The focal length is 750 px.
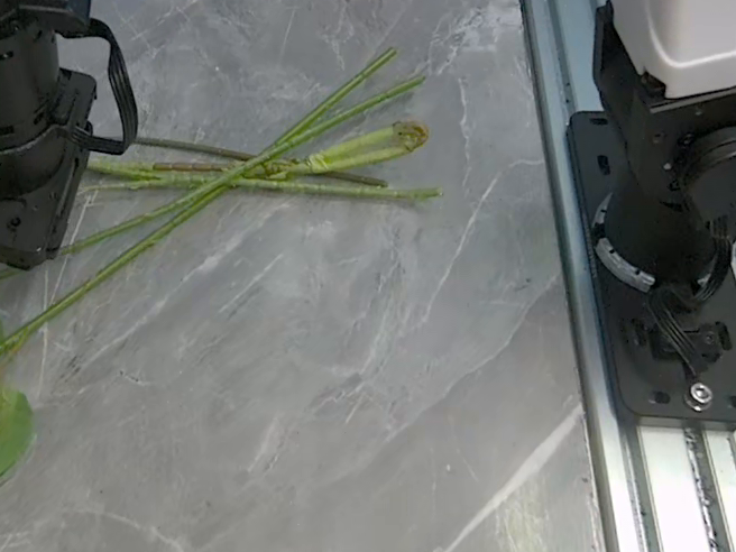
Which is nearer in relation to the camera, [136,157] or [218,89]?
[136,157]

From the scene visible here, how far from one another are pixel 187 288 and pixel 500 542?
21.2 cm

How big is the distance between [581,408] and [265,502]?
0.547ft

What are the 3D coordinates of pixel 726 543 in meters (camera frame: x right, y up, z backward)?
(0.156, -0.111, -0.379)

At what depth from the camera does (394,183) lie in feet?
1.608

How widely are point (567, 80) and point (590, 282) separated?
158mm

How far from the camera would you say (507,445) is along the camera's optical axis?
398 millimetres

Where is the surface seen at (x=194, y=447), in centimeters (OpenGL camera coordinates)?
(-9.3, -8.3, -38.9)

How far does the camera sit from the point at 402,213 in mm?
476

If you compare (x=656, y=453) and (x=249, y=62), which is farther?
(x=249, y=62)

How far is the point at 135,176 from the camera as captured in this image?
1.590 ft

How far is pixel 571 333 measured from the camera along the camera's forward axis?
43.4cm

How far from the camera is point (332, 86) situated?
53.8 cm

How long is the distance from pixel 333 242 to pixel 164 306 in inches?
4.28

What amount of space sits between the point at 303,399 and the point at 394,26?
0.976ft

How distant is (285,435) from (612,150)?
26.4 cm

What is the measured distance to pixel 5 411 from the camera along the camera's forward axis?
15.38 inches

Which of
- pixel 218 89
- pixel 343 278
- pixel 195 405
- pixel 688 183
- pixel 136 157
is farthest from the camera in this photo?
pixel 218 89

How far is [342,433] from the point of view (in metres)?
0.396

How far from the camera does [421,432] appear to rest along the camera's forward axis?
399 mm

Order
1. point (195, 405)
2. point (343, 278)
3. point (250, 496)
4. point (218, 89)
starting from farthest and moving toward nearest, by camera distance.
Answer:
point (218, 89), point (343, 278), point (195, 405), point (250, 496)

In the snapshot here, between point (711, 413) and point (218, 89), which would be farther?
point (218, 89)

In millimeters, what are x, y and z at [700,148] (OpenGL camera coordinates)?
(135, 51, -344)
